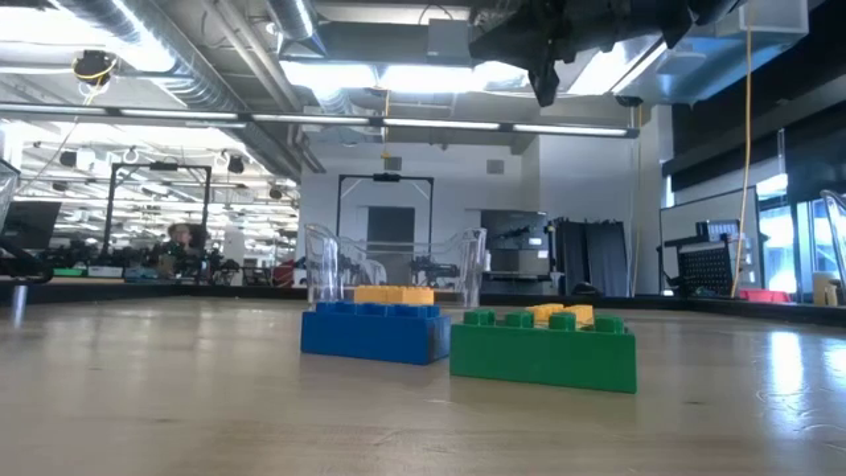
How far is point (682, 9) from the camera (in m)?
0.421
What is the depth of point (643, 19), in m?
0.425
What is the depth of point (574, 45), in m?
0.436
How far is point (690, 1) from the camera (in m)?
0.438
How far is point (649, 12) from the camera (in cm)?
42.1
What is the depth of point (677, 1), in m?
0.419
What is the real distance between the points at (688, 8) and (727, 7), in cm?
5.5
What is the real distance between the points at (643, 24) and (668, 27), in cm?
3.5
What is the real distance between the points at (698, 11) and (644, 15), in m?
0.069
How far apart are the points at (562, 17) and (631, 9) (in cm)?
7.4
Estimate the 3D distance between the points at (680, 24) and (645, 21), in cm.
3.2
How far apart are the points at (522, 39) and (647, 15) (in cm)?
12.4
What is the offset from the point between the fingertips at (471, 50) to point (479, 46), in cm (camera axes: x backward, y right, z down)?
0.8, 0.7, -0.1
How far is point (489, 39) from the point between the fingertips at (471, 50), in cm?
2.2
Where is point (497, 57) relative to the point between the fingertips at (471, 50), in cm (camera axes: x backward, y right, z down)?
0.4, 2.7, 0.8
